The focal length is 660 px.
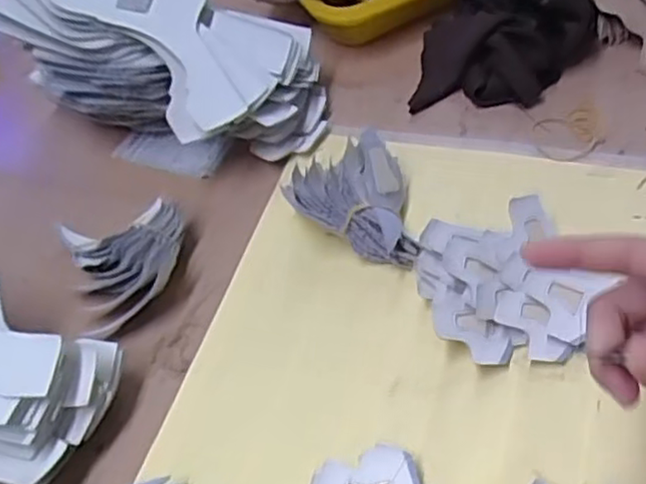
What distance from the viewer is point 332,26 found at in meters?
0.58

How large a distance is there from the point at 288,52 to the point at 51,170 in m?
0.20

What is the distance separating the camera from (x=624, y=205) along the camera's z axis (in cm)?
44.2

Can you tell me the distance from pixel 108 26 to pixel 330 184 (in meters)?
0.19

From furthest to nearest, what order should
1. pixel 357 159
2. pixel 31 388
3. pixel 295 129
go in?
pixel 295 129 > pixel 357 159 > pixel 31 388

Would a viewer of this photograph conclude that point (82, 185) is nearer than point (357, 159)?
No

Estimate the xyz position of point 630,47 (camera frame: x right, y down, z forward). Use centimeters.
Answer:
(25.5, -16.2, 53.0)

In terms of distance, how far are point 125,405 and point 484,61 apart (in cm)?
35.6

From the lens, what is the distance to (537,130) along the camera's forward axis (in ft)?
1.65

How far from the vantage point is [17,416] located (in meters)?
0.39

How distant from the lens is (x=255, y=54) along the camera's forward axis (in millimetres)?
531

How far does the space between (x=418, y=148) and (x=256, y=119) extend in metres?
0.12

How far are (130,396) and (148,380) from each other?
0.01 meters

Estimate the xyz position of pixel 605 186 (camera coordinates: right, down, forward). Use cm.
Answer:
(20.6, -4.2, 45.8)

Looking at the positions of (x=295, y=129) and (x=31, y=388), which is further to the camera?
(x=295, y=129)

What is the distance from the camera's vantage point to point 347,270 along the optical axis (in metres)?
0.46

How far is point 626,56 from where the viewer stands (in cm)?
53.0

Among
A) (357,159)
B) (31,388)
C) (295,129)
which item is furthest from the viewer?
(295,129)

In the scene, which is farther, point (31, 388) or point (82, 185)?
point (82, 185)

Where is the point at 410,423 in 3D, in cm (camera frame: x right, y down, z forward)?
(5.3, 10.9, 38.5)

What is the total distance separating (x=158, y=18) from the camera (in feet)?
1.75

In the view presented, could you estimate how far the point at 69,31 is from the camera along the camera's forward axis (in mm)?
533

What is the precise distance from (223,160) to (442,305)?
0.23 metres
